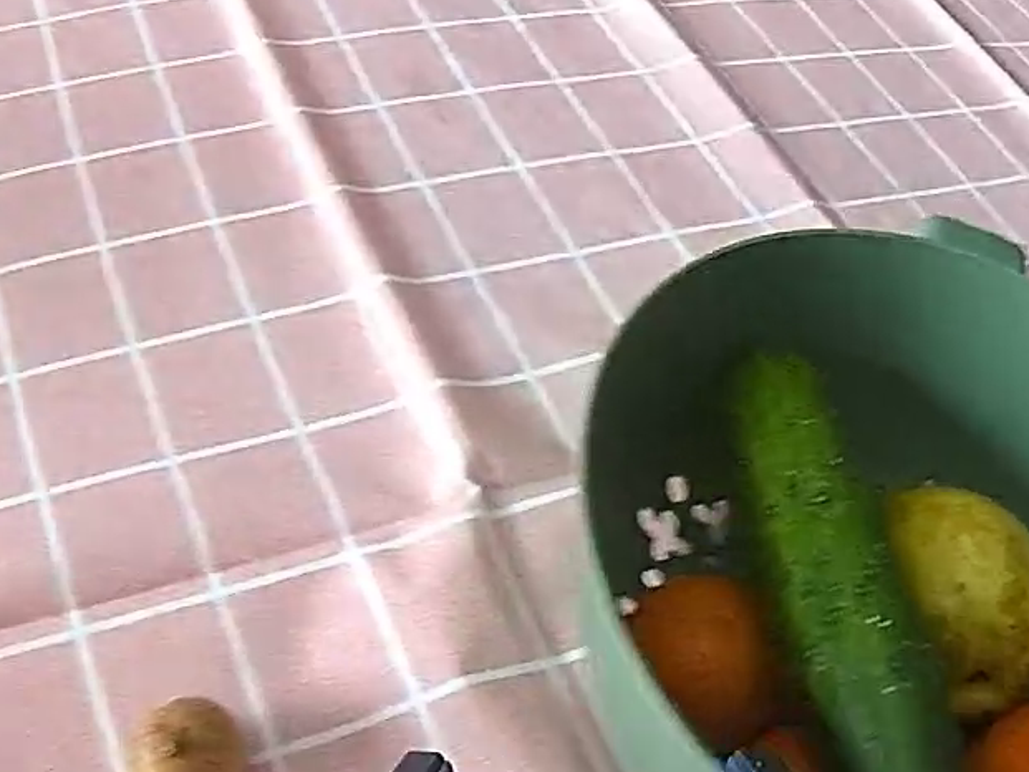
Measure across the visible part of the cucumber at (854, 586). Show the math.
Actual span ≈ 2.9 cm
Endpoints: (781, 618), (897, 569)
Apparent span = √((897 − 781)² + (618 − 569)²) = 126 px
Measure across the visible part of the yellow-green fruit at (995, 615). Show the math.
Actual span ≈ 5.7 cm
Endpoints: (947, 488), (1025, 692)
Apparent span = √((1025 − 947)² + (692 − 488)²) = 218 px
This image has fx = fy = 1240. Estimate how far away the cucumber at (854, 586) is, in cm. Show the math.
Distance from the camera = focal length × actual span / apparent span = 1240 × 2.9 / 126 = 28.5 cm
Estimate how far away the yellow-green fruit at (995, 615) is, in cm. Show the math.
Distance from the camera = focal length × actual span / apparent span = 1240 × 5.7 / 218 = 32.4 cm
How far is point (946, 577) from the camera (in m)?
0.30
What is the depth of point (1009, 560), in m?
0.30
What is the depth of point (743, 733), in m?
0.29
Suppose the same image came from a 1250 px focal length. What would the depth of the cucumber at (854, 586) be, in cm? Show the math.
Distance from the camera = focal length × actual span / apparent span = 1250 × 2.9 / 126 = 28.8 cm
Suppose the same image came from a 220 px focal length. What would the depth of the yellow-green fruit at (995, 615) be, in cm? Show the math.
Distance from the camera = focal length × actual span / apparent span = 220 × 5.7 / 218 = 5.8 cm
